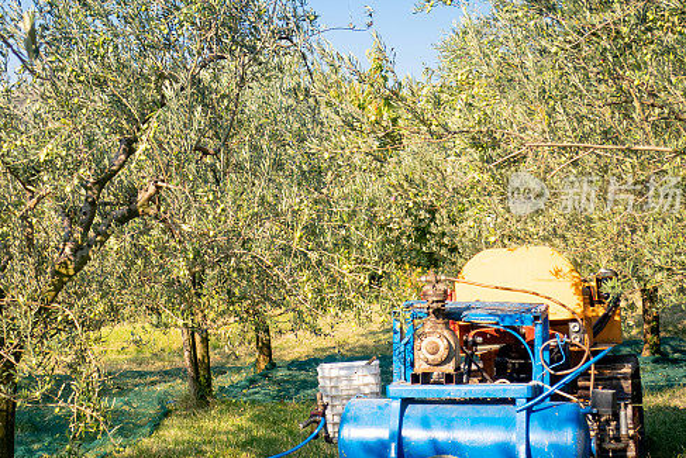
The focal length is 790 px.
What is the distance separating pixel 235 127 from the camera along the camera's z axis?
10.4 meters

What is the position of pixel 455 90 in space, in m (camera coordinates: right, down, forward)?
(1.43, -1.78, 10.26)

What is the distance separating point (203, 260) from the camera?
9753mm

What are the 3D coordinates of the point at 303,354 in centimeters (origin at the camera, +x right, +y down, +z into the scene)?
(-151, 468, 2966)

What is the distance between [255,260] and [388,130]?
8.10 ft

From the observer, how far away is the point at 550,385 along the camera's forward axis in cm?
963

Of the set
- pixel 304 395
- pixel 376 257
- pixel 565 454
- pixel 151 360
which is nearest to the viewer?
pixel 565 454

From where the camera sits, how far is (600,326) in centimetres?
1118

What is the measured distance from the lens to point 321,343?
3229cm

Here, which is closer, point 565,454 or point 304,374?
point 565,454

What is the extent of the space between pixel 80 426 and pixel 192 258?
232 cm

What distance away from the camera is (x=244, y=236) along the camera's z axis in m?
9.37

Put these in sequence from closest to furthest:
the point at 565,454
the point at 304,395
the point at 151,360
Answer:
the point at 565,454 < the point at 304,395 < the point at 151,360

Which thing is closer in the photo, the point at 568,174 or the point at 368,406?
the point at 368,406

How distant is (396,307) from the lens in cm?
948

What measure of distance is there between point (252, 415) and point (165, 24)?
10579mm

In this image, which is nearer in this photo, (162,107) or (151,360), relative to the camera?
(162,107)

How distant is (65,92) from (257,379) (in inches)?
647

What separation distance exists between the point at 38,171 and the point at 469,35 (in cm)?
665

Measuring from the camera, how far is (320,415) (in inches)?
470

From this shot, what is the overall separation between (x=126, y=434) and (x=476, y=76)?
34.9 ft

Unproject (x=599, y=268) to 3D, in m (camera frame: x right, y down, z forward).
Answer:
(4.10, 0.62, 13.28)

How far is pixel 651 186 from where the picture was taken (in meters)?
9.74
